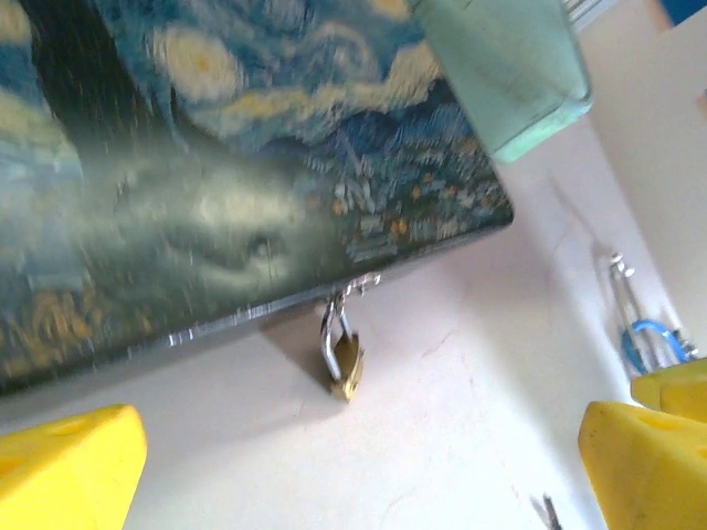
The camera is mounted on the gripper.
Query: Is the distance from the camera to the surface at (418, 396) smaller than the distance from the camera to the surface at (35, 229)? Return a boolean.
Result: false
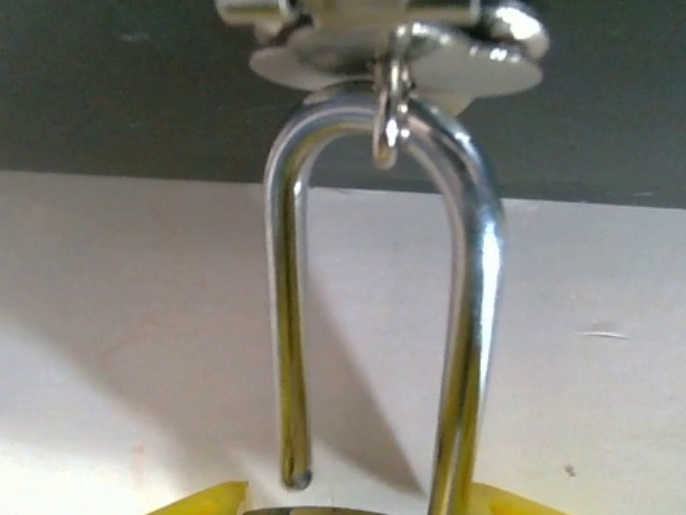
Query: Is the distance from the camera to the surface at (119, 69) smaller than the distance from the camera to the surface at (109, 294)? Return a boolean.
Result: true
